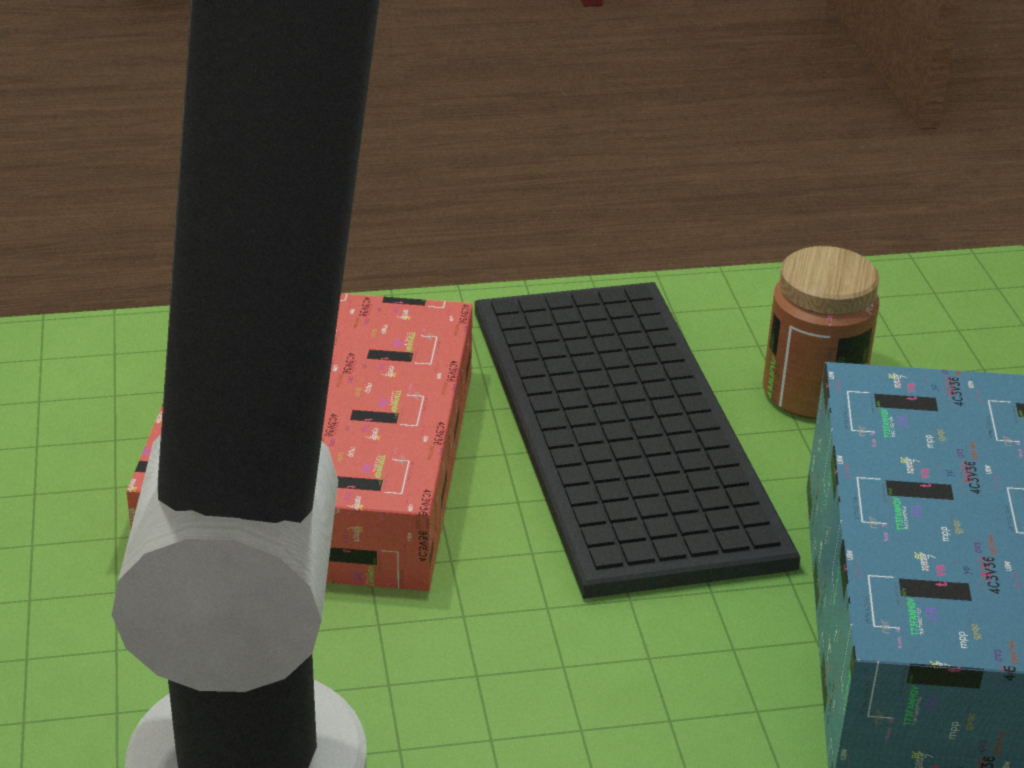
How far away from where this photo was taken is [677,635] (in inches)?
41.94

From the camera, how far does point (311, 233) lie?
0.74 metres

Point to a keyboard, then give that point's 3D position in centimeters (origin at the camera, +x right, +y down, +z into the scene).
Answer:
(630,442), at (7.4, 3.6, 118.2)

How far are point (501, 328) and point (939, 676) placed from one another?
461 millimetres

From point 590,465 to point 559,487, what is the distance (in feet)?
0.09

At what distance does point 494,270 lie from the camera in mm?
2961

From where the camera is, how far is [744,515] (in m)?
1.13

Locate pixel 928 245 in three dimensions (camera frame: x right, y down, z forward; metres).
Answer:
(0.668, -0.222, 3.056)

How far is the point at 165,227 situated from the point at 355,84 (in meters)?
2.38

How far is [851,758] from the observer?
3.125ft

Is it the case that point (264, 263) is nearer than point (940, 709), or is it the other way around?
point (264, 263)

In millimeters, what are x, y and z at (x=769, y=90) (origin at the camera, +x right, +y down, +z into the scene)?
(472, -538, 3490)

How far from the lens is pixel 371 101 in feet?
11.20

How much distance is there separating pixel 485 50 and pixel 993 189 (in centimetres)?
99.1

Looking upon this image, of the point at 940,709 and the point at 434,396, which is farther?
the point at 434,396

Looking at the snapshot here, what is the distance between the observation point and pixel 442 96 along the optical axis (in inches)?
135.28

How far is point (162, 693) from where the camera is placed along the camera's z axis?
101.8cm
